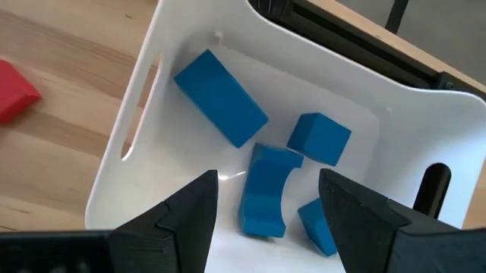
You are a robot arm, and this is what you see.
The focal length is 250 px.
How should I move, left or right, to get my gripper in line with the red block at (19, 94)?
left

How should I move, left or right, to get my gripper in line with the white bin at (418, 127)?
right

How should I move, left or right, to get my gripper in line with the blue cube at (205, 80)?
left

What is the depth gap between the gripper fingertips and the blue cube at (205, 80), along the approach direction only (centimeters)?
roughly 6.2 cm

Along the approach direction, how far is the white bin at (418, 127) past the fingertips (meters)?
roughly 0.078 m

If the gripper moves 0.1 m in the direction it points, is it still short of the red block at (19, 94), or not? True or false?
false

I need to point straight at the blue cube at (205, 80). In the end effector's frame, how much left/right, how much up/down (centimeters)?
3.7 cm to the left, 3.5 cm up

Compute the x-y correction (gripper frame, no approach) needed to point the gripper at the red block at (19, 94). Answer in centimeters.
15.3 cm to the left, 2.7 cm up

